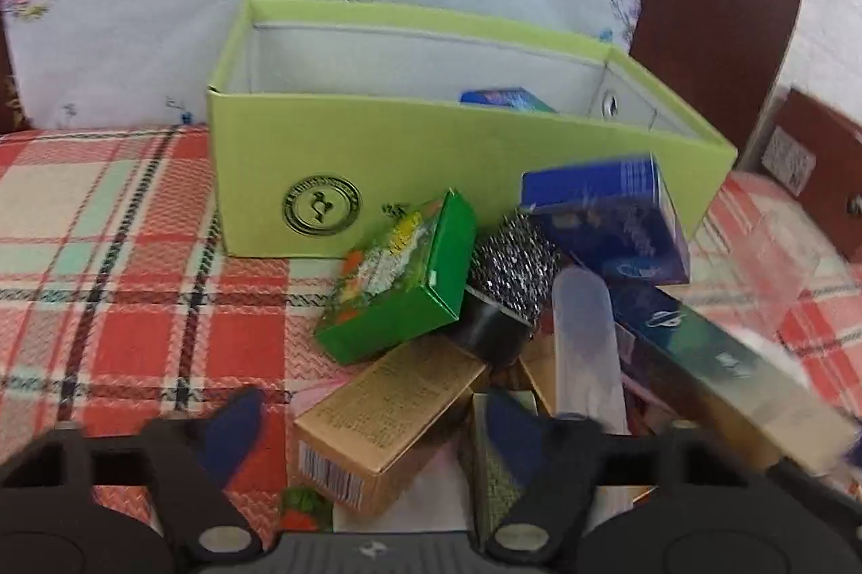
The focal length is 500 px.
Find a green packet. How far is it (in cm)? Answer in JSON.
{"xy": [399, 287], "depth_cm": 17.4}
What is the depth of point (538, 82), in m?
0.346
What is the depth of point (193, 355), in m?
0.197
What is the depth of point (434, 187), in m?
0.220
